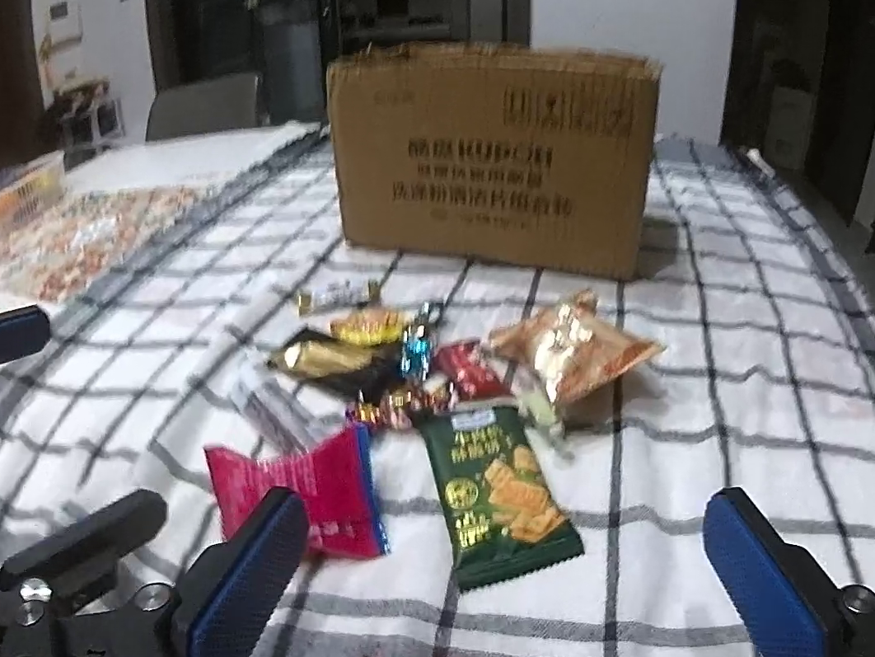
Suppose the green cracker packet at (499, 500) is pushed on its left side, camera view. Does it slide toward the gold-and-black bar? No.
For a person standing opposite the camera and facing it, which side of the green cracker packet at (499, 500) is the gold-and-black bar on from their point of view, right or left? Right.
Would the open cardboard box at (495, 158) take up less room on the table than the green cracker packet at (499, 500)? No.
